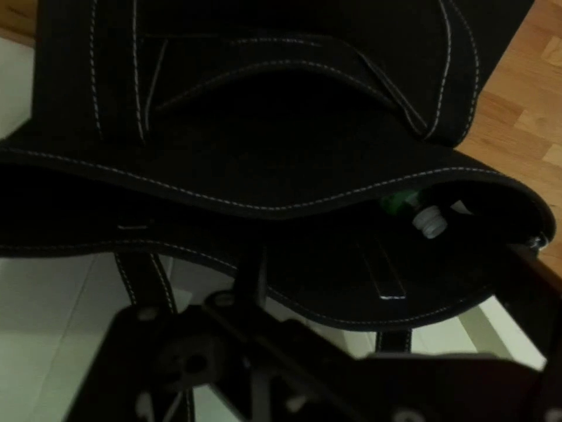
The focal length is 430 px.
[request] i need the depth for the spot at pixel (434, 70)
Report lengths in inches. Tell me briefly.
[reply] Approximately 11.9 inches.
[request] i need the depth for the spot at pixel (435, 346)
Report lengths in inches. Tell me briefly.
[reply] Approximately 22.7 inches.
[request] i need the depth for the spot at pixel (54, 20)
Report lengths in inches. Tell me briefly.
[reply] Approximately 19.2 inches.
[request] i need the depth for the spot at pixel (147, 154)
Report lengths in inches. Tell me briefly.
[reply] Approximately 11.5 inches.
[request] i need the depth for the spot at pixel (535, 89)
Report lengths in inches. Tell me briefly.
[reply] Approximately 41.1 inches.
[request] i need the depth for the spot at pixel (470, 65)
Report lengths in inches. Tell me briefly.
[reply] Approximately 12.0 inches.
